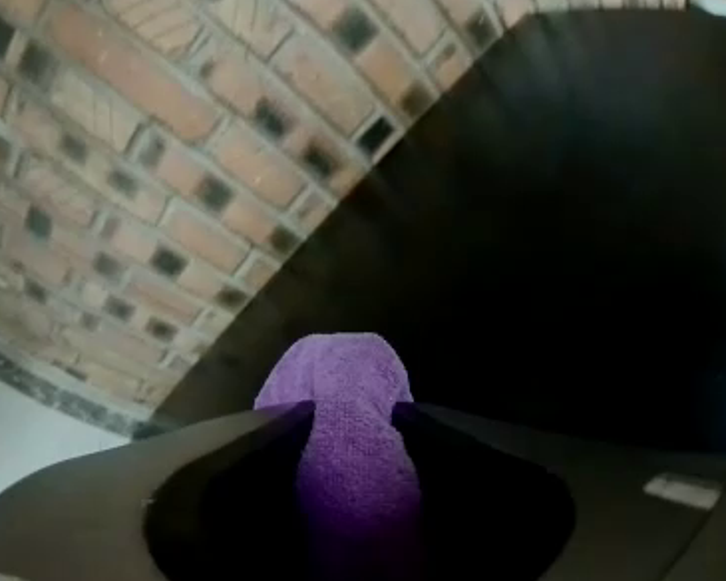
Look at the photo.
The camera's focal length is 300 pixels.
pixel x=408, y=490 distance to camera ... 3 in
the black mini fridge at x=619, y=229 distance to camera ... 5 in
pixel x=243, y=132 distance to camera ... 11 in
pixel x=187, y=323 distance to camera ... 17 in
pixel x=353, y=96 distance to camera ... 11 in
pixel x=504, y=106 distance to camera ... 9 in
